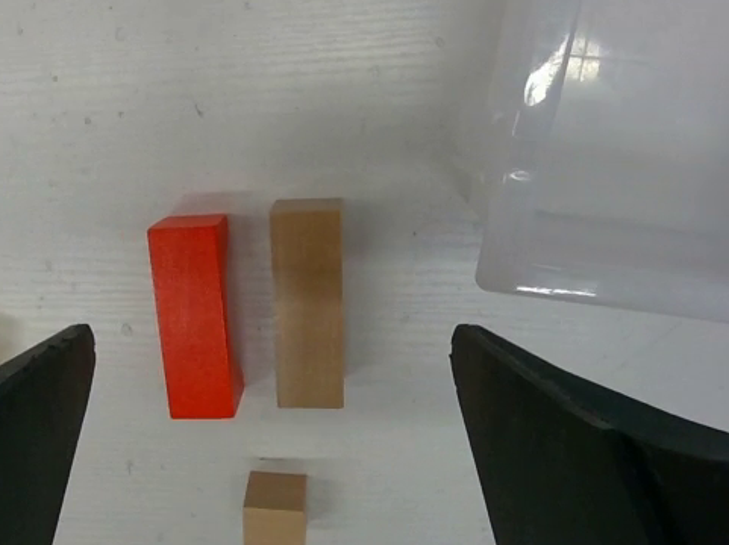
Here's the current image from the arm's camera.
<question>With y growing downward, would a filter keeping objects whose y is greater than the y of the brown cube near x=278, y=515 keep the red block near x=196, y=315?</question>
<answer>no</answer>
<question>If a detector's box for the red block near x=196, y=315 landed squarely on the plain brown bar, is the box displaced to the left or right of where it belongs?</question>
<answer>right</answer>
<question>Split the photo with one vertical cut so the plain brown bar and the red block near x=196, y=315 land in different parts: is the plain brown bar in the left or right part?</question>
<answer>right</answer>
